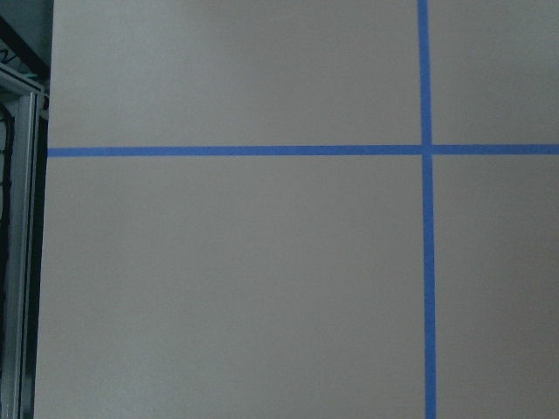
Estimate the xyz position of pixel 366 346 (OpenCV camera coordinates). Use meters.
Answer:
(0.081, 0.127, 0.379)

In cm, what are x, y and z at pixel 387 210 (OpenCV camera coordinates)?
(10.1, 0.0, 38.1)

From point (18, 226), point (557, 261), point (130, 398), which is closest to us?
point (557, 261)

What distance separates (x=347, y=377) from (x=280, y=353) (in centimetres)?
6.6

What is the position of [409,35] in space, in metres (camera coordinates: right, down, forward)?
(0.123, -0.167, 0.384)

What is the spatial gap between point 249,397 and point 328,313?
4.37 inches

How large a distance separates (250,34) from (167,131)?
0.413 feet

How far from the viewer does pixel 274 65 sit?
15.57 inches

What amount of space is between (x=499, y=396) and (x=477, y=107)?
265 mm

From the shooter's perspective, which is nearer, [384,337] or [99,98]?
[384,337]

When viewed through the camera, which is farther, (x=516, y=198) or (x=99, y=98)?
(x=99, y=98)

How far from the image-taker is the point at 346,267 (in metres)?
0.383

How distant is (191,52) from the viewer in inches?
15.90

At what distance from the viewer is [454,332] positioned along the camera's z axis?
37.2 centimetres

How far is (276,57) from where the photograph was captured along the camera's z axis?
1.298 ft

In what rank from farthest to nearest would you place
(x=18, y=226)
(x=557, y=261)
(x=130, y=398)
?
(x=18, y=226) → (x=130, y=398) → (x=557, y=261)

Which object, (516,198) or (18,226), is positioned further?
(18,226)

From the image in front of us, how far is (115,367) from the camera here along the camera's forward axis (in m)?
0.400

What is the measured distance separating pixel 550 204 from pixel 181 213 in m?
0.345

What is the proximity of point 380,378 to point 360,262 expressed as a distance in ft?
0.357

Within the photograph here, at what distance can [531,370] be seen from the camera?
36.5 centimetres

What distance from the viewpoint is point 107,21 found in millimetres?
412

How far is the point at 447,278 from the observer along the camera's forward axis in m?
0.374
